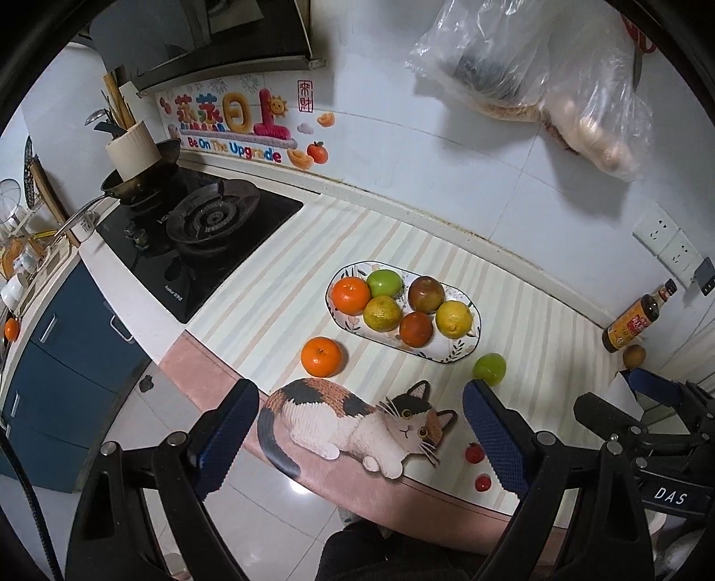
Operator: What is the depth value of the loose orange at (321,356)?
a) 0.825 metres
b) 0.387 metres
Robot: b
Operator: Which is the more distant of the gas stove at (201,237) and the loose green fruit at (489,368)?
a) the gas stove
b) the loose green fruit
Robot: a
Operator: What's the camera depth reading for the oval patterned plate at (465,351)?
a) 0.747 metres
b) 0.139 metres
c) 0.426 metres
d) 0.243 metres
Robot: c
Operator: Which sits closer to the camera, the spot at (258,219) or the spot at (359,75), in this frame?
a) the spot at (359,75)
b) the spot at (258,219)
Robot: a
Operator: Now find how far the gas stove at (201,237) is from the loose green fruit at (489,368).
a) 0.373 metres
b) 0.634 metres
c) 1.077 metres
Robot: b
